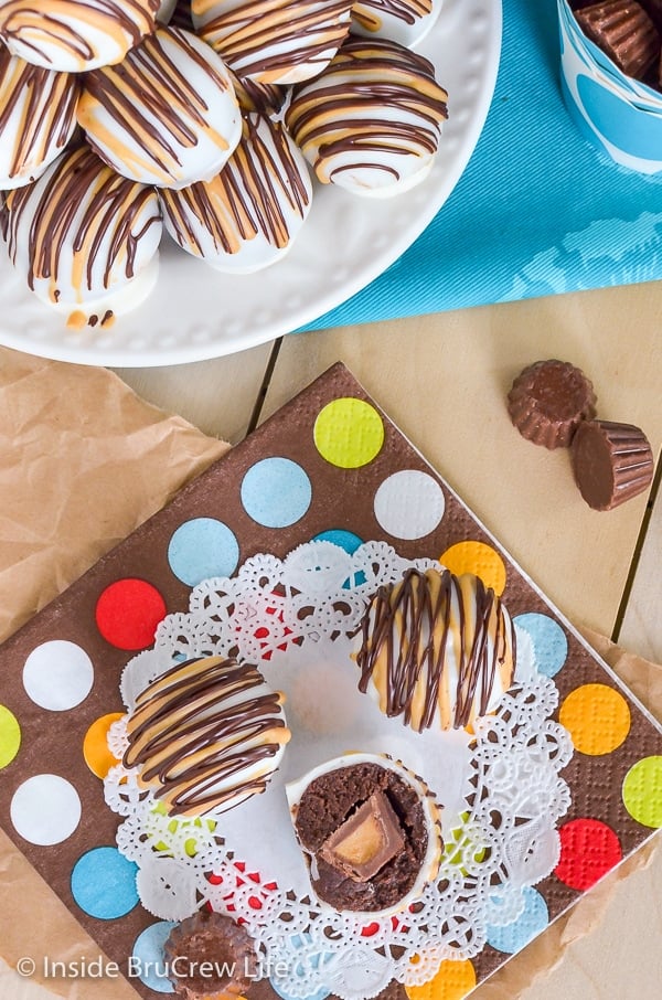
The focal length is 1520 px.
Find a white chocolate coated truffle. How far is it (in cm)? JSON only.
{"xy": [370, 118], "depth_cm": 32.3}
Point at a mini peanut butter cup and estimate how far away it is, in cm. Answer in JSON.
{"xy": [611, 463], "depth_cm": 37.1}
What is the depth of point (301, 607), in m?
0.383
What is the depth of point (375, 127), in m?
0.324
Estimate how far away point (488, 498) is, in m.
0.388
